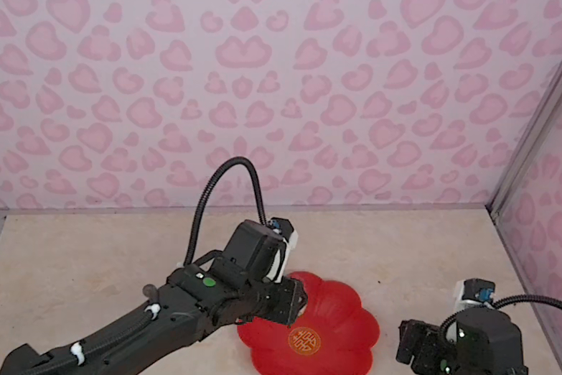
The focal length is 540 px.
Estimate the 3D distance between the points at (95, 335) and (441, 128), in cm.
89.5
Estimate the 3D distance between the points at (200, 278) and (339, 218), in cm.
66.3
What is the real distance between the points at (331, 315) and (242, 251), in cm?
44.2
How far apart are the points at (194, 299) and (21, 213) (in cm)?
78.8
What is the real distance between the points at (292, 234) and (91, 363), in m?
0.393
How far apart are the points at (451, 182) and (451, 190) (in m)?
0.032
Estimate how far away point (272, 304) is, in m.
0.757
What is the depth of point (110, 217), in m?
1.232
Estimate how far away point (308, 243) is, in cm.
118.0
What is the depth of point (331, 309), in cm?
104.7
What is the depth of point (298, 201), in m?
1.265
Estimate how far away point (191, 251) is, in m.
0.691
